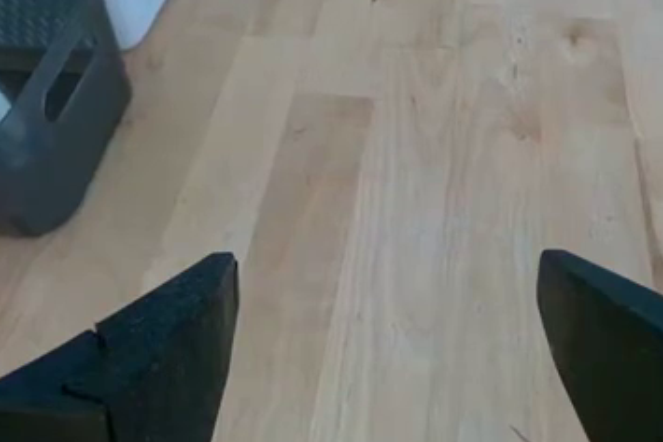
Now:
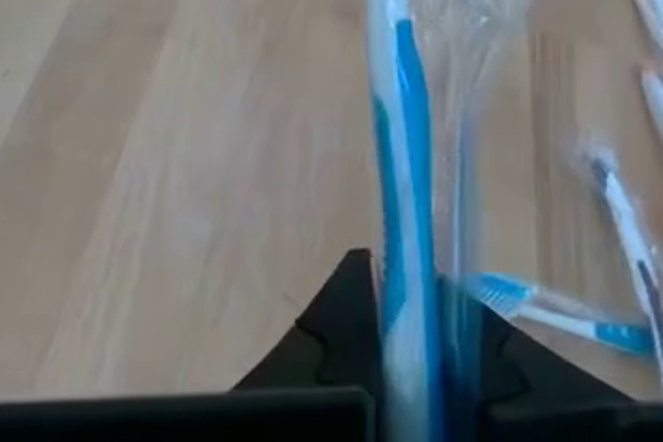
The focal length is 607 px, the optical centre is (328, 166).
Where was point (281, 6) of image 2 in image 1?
[459, 133]
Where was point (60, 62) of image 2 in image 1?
[272, 217]
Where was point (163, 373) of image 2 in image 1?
out of view
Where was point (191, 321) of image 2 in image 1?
out of view
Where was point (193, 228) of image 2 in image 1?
[413, 365]
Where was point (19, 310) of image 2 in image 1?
out of view
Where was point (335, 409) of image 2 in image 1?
on the gripper
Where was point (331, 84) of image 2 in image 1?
[523, 203]
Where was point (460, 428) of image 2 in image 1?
on the gripper
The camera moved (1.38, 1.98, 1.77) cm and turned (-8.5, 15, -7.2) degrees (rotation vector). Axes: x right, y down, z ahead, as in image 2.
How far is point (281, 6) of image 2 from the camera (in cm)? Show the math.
Match in image 1: (459, 133)
Lens distortion: small
Corrected for the turn = (459, 133) rotated by (8.5, -15, 7.2) degrees = (308, 50)
Parallax in y = 50 − 6 = 44 px
Pixels from centre = 50 − 166 = -116 px
Depth = (focal length × move down − pixels from centre × move ahead) / parallax = (607 × 1.98 − (-116) × 1.77) / 44 = (1201.86 − (-205.32)) / 44 = 1407.18 / 44 = 32.0 cm
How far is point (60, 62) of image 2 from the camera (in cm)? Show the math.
Match in image 1: (272, 217)
Lens distortion: small
Corrected for the turn = (272, 217) rotated by (8.5, -15, 7.2) degrees = (103, 108)
Parallax in y = 108 − 62 = 46 px
Pixels from centre = 108 − 166 = -58 px
Depth = (focal length × move down − pixels from centre × move ahead) / parallax = (607 × 1.98 − (-58) × 1.77) / 46 = (1201.86 − (-102.66)) / 46 = 1304.52 / 46 = 28.4 cm
